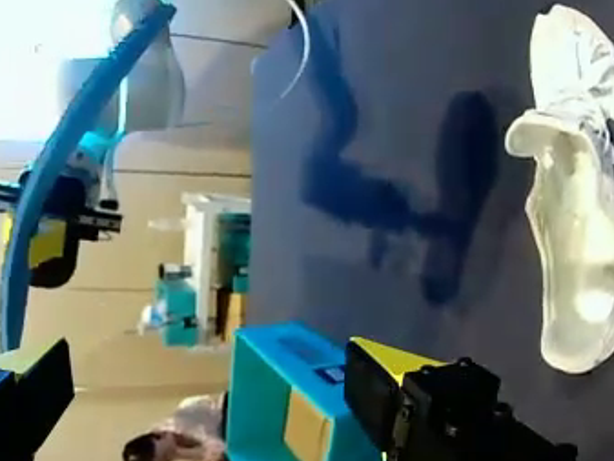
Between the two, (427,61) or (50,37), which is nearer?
(427,61)

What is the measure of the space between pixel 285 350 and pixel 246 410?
230 mm

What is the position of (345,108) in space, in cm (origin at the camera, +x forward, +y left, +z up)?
(64.2, -7.2, 20.7)

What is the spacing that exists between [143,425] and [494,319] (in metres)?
2.712

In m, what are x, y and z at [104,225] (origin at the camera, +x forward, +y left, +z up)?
(0.296, 0.171, 0.003)

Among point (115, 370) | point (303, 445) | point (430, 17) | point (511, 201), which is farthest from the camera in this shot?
point (115, 370)

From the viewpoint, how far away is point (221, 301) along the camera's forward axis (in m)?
1.954

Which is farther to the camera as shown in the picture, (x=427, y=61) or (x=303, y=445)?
(x=303, y=445)

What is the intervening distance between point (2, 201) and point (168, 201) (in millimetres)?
2025

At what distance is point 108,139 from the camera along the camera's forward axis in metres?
0.418

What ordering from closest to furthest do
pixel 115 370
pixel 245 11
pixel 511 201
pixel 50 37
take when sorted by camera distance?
1. pixel 511 201
2. pixel 50 37
3. pixel 245 11
4. pixel 115 370

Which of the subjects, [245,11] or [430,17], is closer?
[430,17]

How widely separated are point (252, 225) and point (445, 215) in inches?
25.83

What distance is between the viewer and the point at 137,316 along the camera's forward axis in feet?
7.612

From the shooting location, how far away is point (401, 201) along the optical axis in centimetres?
52.9

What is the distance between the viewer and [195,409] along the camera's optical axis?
5.910 ft

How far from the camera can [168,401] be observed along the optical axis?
8.512 feet

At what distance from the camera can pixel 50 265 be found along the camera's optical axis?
0.938ft

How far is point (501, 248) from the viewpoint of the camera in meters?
0.383

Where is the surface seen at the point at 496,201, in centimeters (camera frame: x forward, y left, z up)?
(39.0, -21.2, 2.7)

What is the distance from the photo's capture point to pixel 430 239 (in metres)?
0.480

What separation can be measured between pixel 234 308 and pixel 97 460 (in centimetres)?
144.9
